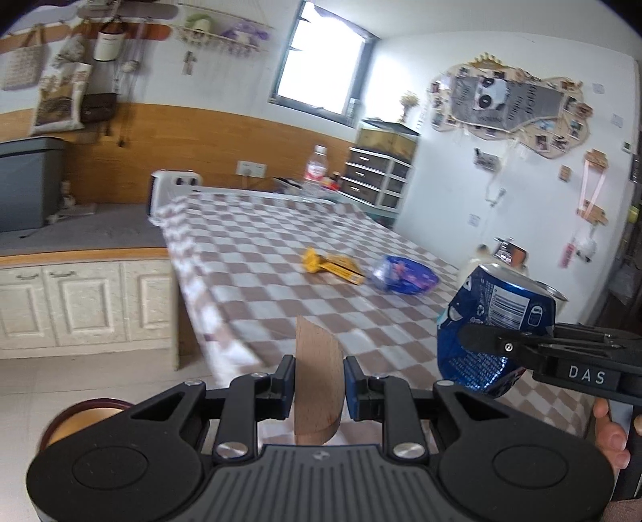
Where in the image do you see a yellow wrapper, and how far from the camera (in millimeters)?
[333,269], 484 millimeters

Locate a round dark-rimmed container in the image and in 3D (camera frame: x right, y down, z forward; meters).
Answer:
(80, 418), at (-0.416, 0.216, 0.361)

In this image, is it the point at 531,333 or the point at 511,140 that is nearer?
the point at 531,333

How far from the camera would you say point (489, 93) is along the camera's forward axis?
105.1cm

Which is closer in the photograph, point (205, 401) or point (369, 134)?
point (205, 401)

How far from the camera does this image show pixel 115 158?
1141 mm

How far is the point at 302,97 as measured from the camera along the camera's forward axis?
5.264 feet

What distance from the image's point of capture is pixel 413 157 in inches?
59.12

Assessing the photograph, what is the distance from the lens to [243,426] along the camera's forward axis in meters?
0.072

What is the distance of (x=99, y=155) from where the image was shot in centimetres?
108.1

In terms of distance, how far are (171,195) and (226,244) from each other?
2.623ft

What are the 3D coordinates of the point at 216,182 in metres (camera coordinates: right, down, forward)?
(-0.584, -0.624, 1.527)

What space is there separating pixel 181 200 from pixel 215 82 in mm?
1054

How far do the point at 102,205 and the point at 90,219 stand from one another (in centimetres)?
24.0

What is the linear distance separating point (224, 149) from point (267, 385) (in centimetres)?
167.2

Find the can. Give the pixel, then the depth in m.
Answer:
(498,317), 0.177 m

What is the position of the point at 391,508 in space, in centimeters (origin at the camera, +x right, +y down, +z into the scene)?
(1.3, 3.9, 4.3)

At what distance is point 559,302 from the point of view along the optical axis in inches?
17.14

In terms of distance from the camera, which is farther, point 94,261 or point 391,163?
point 391,163

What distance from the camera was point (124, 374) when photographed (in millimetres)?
1017

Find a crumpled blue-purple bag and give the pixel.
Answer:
(405,275)
